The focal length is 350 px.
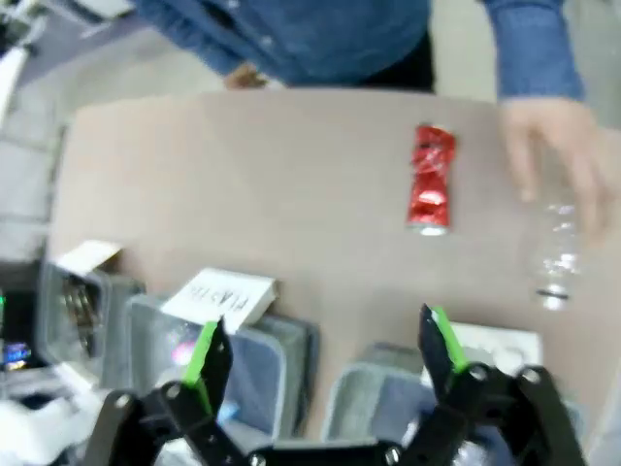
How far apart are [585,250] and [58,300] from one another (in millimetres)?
864

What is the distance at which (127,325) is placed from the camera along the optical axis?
0.466 m

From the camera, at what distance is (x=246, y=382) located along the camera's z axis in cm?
46.5

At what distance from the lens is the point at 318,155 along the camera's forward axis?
0.464 m

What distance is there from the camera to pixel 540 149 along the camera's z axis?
0.338 m

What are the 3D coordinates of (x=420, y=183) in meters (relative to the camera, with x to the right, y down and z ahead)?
(0.130, -0.066, 0.375)

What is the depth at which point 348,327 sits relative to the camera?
0.422 m

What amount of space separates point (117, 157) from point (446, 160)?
23.83 inches

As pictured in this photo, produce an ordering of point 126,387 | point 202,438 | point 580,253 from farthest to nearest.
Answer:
1. point 126,387
2. point 580,253
3. point 202,438

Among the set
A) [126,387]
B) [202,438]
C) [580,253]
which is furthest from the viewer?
[126,387]

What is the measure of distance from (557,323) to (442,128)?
0.264 meters

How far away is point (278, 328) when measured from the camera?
1.390 ft

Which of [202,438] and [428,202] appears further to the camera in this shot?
[428,202]

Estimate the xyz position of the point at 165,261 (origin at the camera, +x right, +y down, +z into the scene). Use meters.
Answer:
(-0.231, 0.031, 0.563)

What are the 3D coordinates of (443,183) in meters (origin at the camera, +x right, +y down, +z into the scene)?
(0.157, -0.067, 0.371)

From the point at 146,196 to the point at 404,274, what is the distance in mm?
467

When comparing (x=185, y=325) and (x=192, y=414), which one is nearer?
(x=192, y=414)

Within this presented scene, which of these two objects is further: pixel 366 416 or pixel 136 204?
pixel 136 204

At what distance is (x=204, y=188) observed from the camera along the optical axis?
54.3 cm

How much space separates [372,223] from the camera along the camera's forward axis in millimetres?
424

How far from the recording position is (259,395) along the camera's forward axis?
0.457m

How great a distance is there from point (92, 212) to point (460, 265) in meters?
0.697

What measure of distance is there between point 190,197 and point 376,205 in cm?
30.3
